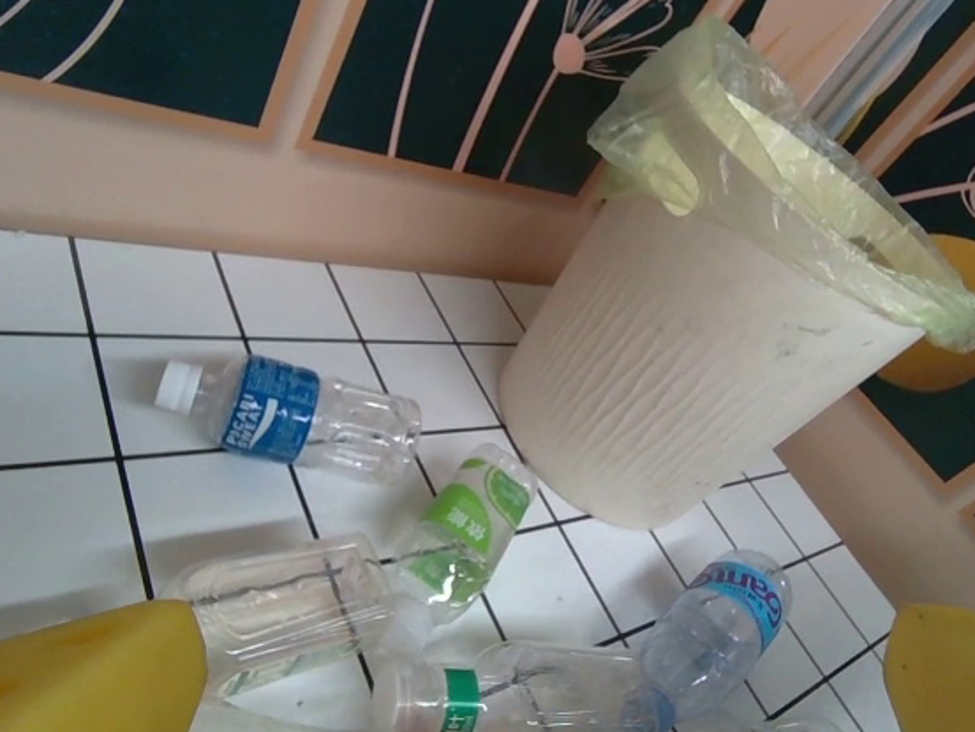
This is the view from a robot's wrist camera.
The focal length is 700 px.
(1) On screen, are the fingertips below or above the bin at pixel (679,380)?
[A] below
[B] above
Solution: [A] below
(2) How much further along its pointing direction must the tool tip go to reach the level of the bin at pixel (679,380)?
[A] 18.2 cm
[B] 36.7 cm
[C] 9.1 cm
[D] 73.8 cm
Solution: [B] 36.7 cm
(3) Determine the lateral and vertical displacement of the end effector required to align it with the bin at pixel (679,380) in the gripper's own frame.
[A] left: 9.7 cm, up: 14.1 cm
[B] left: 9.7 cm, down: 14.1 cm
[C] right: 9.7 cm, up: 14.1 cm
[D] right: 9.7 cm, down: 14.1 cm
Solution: [D] right: 9.7 cm, down: 14.1 cm
